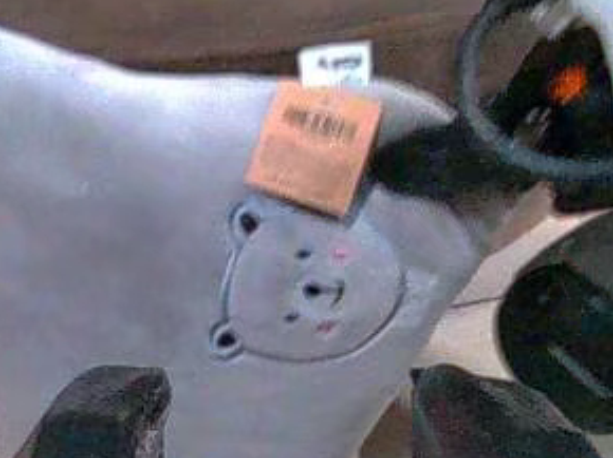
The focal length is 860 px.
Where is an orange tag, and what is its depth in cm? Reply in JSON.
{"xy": [309, 157], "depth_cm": 33.8}
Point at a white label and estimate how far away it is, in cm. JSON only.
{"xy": [332, 64], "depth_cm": 34.8}
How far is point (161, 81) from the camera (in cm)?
34.1
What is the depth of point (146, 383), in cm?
9.4
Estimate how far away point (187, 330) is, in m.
0.36
